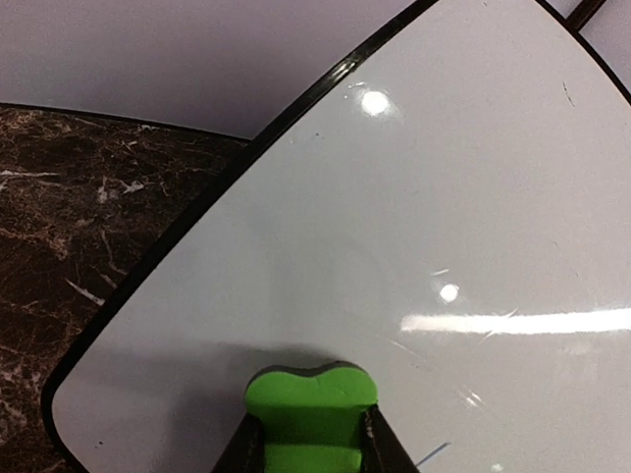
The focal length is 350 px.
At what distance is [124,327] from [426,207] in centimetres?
9.9

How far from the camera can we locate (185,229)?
0.096 metres

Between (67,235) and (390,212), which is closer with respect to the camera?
(390,212)

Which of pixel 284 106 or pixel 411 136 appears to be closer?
pixel 411 136

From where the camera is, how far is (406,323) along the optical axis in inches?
3.90

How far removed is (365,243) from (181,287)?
0.055 m

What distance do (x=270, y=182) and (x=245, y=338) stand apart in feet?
0.149

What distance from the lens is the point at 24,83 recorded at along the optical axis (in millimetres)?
211

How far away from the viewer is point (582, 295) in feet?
0.335

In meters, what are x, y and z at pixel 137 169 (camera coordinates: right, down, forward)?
(-0.143, -0.054, 0.252)

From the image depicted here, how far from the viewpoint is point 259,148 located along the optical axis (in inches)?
3.83

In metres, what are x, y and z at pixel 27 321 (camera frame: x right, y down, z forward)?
(-0.148, 0.044, 0.134)

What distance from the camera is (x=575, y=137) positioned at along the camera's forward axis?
0.103m

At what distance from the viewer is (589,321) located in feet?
0.335

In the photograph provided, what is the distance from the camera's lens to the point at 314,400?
84 mm

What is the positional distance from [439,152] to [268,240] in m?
0.058

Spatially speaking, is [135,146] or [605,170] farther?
[135,146]
